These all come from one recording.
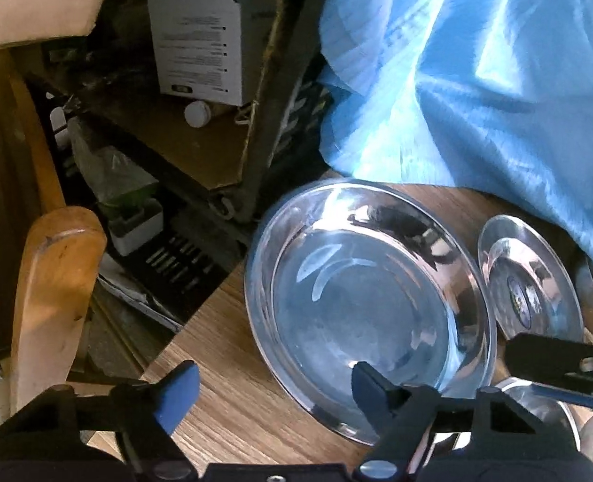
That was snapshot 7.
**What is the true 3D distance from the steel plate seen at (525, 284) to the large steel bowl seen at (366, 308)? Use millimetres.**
198

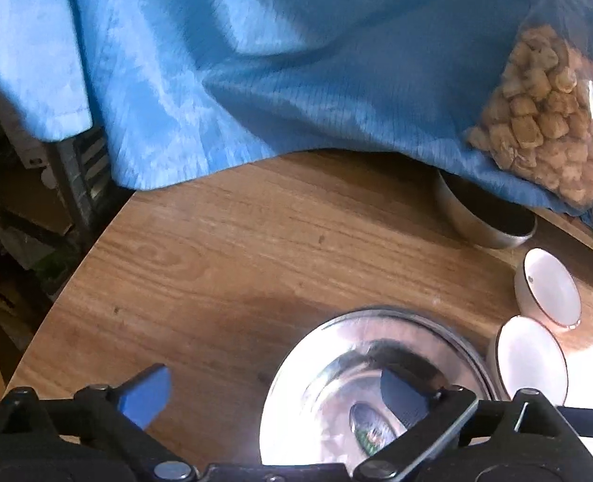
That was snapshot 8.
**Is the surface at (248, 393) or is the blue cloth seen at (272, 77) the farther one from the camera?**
blue cloth seen at (272, 77)

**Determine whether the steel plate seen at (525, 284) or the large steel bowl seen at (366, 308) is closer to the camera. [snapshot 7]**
large steel bowl

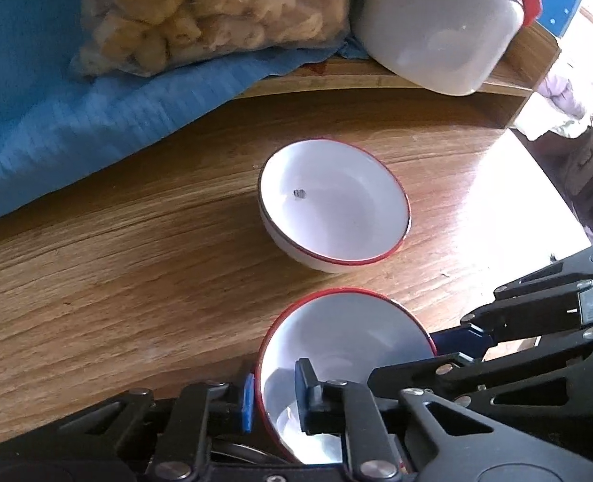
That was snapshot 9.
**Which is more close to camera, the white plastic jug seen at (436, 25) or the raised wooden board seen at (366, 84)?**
white plastic jug

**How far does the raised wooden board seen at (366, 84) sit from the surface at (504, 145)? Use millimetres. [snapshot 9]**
221

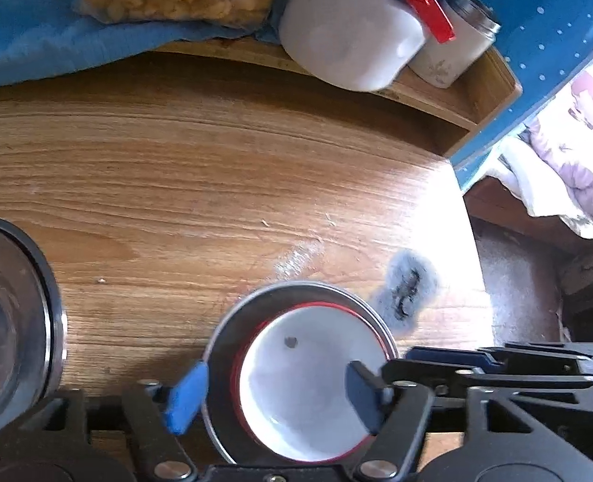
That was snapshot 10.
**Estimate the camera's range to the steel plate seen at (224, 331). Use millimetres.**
178

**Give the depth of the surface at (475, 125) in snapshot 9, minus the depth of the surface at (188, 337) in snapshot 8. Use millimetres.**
119

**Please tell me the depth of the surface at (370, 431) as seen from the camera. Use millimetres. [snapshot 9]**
69

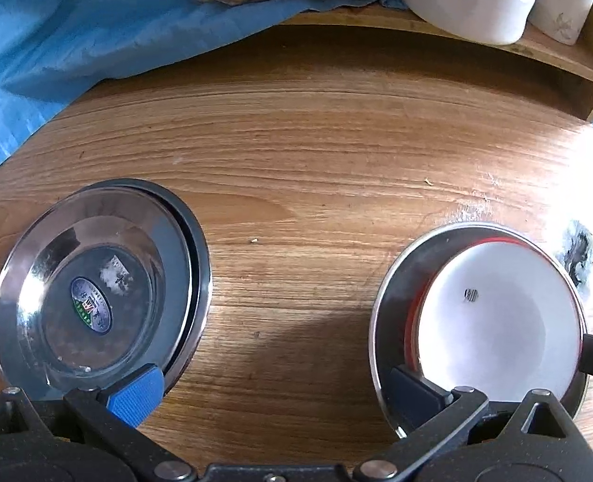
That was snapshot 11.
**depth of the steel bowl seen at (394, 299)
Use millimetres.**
149

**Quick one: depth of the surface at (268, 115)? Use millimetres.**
281

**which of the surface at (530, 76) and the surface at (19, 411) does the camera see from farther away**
surface at (530, 76)

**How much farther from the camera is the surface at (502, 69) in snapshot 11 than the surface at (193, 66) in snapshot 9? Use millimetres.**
138

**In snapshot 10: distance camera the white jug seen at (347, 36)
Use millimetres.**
222

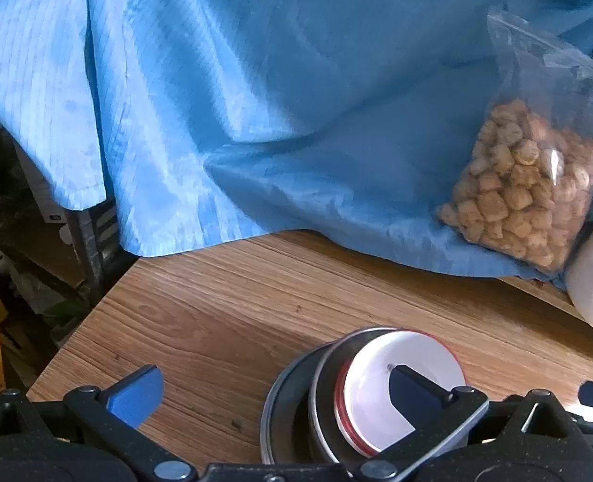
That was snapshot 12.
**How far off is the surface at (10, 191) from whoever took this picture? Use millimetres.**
411

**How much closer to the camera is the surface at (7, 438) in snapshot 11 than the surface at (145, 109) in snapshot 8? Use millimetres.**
193

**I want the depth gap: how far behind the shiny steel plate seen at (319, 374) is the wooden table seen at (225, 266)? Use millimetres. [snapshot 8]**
73

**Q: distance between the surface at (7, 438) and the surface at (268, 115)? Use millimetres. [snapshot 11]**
280

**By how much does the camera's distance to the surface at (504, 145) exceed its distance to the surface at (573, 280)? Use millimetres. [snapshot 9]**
211

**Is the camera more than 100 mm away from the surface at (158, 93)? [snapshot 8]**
Yes.

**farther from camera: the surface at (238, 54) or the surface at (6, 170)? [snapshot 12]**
surface at (6, 170)

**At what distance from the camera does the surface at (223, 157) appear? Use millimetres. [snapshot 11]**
260

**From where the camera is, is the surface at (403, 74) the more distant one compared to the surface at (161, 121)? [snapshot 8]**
Yes.

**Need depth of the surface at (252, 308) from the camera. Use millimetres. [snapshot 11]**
204

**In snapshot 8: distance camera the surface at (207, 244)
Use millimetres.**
273

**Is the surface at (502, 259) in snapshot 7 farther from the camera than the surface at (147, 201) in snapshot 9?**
Yes.

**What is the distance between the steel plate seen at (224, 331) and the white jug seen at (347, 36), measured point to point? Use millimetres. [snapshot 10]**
216

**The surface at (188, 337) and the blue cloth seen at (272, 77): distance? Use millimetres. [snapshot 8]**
244

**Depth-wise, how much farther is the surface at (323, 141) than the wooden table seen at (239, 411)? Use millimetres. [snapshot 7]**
66

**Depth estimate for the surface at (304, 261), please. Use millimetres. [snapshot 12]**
382

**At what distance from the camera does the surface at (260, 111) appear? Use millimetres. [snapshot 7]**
202

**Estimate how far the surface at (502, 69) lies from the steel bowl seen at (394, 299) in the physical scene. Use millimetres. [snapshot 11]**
336

